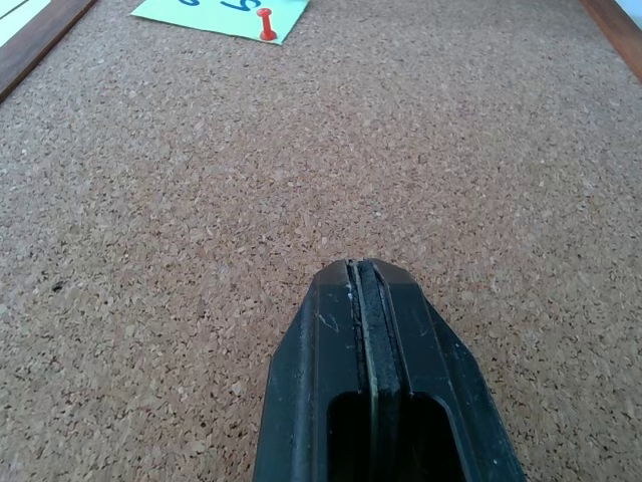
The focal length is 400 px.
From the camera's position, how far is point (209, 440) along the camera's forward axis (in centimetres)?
8.4

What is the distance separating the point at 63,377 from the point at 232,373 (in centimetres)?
3.9

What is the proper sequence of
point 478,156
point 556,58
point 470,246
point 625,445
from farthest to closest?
point 556,58
point 478,156
point 470,246
point 625,445

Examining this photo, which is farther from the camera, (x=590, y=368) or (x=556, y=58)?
(x=556, y=58)

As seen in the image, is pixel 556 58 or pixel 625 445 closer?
pixel 625 445

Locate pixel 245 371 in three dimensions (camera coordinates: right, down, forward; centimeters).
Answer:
(-1.8, 3.0, 9.3)

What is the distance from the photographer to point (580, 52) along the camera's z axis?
0.192 meters

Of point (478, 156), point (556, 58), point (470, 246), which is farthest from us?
point (556, 58)

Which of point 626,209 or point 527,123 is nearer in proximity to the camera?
point 626,209

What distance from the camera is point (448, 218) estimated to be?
0.125 m

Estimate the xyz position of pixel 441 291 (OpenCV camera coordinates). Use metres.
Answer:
(0.033, 0.013, 0.109)

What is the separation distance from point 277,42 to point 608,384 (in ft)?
0.584

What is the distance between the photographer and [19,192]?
0.122 meters

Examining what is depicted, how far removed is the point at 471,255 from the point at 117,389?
0.099m

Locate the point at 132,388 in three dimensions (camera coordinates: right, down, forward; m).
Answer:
(-0.043, 0.033, 0.090)

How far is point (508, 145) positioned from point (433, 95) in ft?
0.122

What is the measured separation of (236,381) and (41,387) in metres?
0.044

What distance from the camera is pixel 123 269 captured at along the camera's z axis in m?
0.108

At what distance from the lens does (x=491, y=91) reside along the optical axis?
0.167 metres

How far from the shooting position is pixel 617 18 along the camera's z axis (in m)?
0.214

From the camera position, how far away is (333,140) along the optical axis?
14.4 centimetres

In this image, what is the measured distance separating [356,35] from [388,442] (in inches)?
7.24

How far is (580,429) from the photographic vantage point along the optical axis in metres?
0.089
